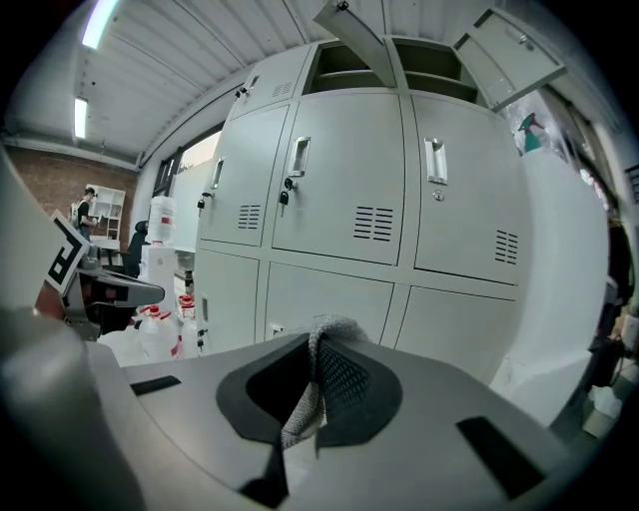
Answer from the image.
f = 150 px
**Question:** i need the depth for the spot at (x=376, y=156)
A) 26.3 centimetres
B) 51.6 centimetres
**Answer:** A

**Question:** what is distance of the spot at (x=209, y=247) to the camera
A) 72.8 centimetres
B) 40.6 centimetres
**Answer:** B

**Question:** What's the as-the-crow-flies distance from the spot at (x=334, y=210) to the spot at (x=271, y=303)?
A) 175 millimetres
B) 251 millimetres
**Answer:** B

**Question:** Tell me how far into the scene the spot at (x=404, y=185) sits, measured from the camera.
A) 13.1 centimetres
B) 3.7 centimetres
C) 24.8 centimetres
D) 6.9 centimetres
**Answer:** C

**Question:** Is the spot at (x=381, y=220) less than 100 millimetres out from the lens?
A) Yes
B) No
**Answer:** B

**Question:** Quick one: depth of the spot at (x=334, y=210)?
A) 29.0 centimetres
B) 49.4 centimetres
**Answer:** A

